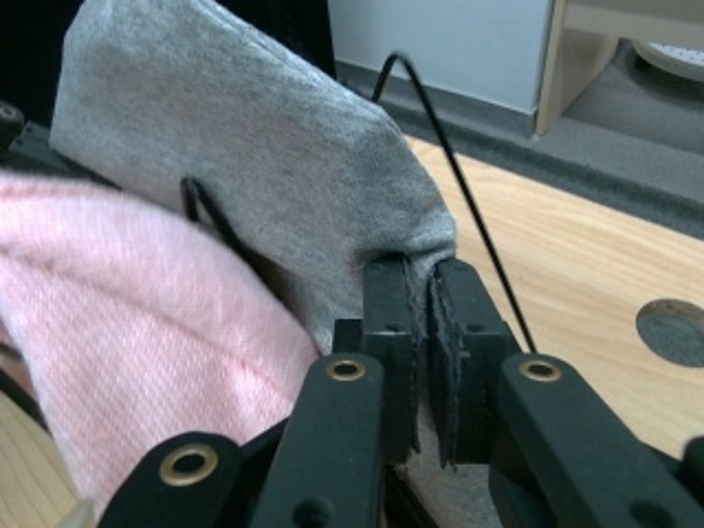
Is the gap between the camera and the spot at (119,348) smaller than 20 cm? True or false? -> True.
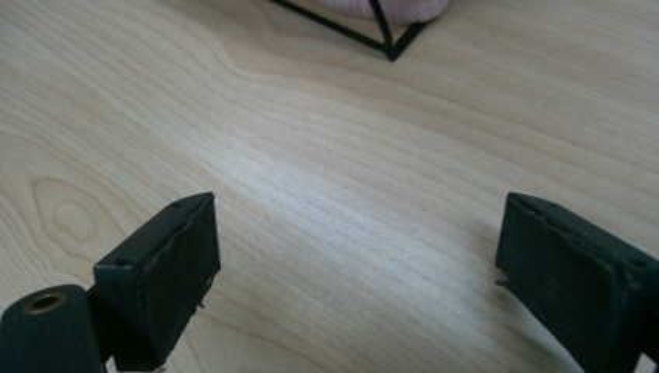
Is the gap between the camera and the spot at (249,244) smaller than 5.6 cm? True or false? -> False.
